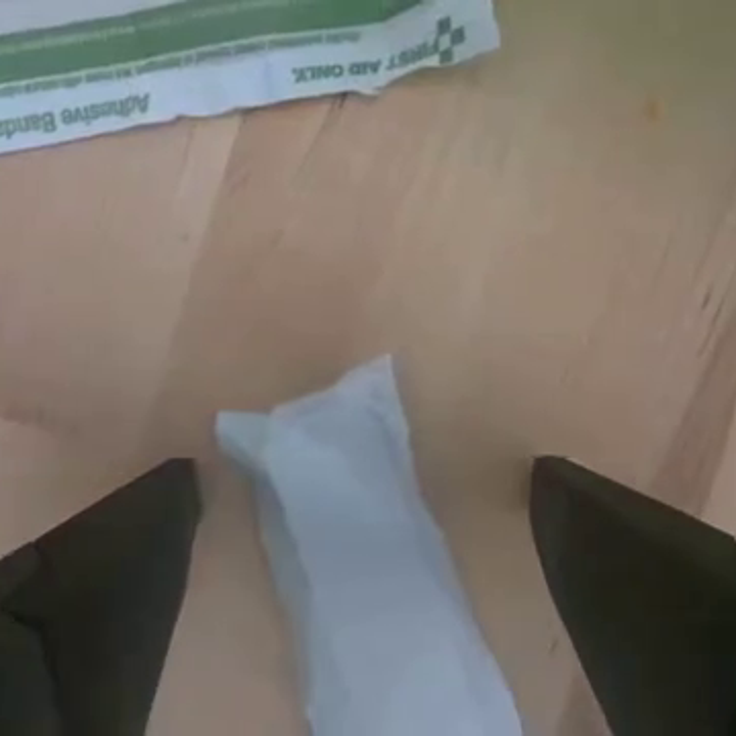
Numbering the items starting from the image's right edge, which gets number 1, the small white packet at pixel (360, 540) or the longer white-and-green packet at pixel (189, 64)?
the small white packet
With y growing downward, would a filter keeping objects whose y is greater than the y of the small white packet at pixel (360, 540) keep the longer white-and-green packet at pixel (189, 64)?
no
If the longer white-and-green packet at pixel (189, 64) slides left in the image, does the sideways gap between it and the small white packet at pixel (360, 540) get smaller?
no
